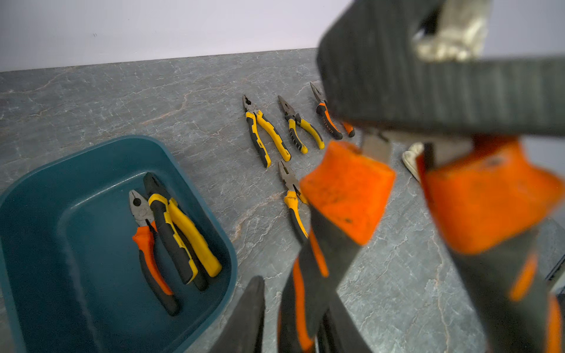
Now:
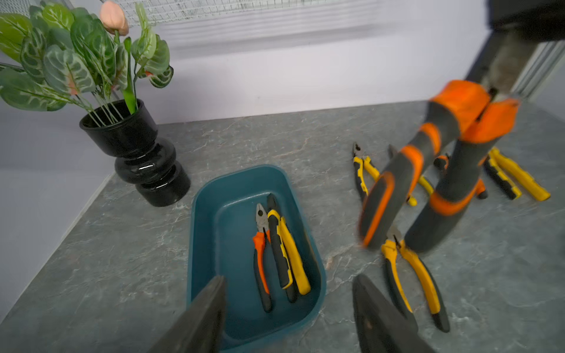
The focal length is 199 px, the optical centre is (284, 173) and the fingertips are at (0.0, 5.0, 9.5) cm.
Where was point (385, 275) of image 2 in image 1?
[290, 224]
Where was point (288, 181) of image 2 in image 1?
[169, 153]
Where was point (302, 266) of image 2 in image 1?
[207, 247]
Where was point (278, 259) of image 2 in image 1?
[174, 253]
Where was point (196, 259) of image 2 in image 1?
[28, 304]
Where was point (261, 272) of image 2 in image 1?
[155, 273]
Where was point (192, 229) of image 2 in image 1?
[5, 267]
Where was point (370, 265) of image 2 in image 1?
[277, 218]
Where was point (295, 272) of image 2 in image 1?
[201, 257]
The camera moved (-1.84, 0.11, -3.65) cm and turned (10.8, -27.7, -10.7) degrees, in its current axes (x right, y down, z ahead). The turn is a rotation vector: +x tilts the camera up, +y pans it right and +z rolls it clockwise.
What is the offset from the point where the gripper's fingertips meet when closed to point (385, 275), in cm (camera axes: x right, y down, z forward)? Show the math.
Match in image 1: (290, 224)
Lens distortion: small, but non-square pixels can throw off triangulation
Depth: about 29.0 cm
Right of the camera: about 14.6 cm
Down from the camera: about 13.9 cm
From the fingertips = (right, down, depth) - fingertips = (14.6, 13.9, 29.0) - (0.0, 5.0, 9.5) = (14.6, 8.9, 19.5) cm
Between the fingers? no
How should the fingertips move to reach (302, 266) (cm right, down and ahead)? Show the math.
Match in image 1: (207, 247)
Lens distortion: small, but non-square pixels can throw off triangulation
Depth: about 28.8 cm
Right of the camera: about 2.5 cm
Down from the camera: about 12.7 cm
From the fingertips = (right, down, depth) - fingertips = (2.5, 12.7, 28.8) - (0.0, 5.0, 9.5) = (2.5, 7.7, 19.3) cm
Between the fingers? no
